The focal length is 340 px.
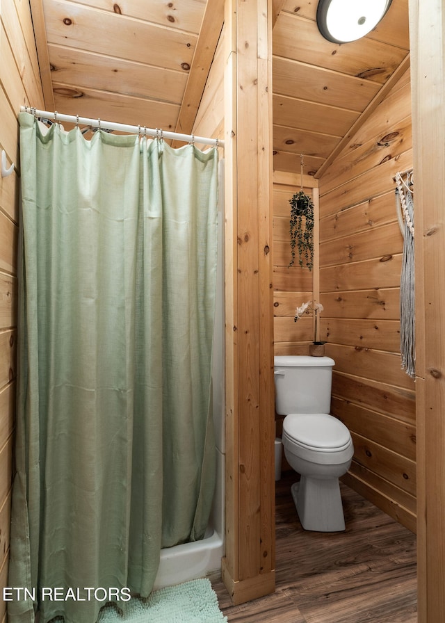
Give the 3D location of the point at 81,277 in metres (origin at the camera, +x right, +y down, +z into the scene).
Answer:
(-0.54, -0.13, 1.28)

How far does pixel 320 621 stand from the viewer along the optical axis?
1247 millimetres

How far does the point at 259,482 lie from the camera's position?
137 cm

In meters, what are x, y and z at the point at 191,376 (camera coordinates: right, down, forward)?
(-0.13, 0.28, 1.45)

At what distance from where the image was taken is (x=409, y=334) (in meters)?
1.75

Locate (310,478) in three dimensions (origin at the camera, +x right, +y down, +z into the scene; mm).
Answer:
(469, 888, 1795)

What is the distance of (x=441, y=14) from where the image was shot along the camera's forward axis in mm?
558

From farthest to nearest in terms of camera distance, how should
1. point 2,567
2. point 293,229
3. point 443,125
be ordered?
point 293,229, point 2,567, point 443,125

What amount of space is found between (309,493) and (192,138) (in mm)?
1864

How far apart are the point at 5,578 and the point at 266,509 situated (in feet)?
3.09

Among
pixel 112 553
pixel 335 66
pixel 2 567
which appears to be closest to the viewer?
pixel 2 567

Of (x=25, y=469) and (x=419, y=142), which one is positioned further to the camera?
(x=25, y=469)

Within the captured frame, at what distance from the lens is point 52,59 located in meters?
1.60

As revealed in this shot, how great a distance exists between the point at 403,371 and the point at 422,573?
144 cm

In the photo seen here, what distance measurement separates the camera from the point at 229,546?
4.52 ft

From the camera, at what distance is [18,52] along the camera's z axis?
1.18 meters

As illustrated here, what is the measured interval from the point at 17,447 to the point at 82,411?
24cm

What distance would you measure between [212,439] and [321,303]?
1472mm

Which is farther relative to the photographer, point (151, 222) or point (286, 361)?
point (286, 361)

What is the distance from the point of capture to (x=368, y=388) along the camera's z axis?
6.86 feet

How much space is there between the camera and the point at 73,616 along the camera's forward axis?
47.8 inches

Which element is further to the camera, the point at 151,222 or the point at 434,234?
the point at 151,222

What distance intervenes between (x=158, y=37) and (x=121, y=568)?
2.31 metres
